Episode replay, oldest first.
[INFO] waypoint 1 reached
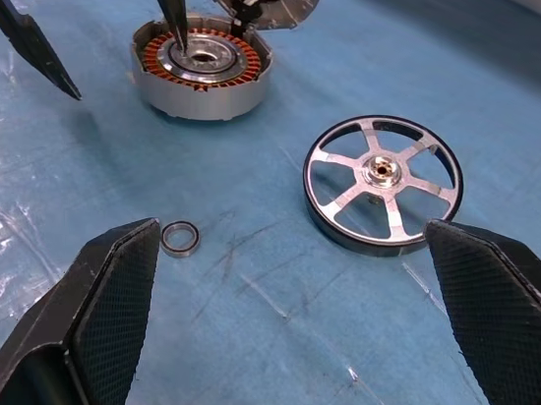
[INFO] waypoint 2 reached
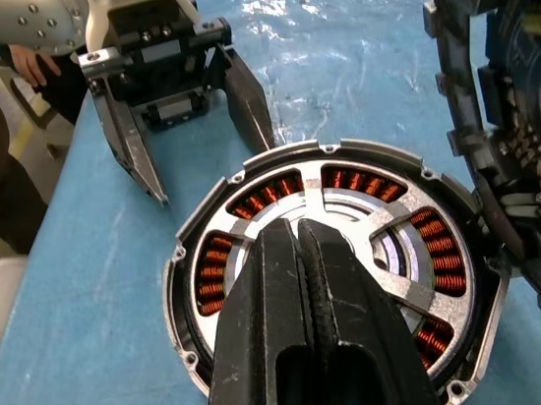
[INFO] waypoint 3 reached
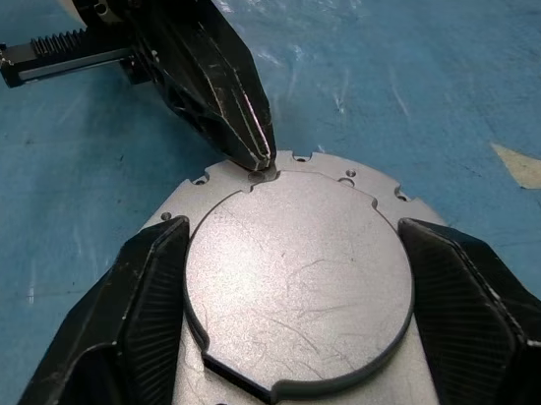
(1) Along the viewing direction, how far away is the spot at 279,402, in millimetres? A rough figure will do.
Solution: 74
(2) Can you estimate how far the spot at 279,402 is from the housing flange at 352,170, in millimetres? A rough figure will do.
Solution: 68
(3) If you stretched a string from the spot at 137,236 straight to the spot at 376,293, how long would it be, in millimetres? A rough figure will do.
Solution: 55
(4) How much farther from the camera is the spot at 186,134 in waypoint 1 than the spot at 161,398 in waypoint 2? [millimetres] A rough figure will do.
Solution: 115
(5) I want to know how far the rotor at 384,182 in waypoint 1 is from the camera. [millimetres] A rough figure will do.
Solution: 214
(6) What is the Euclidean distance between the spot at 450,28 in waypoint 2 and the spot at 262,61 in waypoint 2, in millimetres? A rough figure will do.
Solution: 183
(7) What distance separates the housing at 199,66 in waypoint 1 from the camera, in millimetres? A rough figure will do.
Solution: 247
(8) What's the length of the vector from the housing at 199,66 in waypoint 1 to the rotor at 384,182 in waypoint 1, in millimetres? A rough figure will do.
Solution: 136
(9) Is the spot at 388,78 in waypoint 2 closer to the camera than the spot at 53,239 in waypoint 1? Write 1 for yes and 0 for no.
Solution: 0
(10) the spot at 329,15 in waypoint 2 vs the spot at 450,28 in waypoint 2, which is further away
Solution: spot at 329,15 in waypoint 2
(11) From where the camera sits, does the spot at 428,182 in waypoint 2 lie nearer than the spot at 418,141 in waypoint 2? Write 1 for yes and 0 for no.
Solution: 1
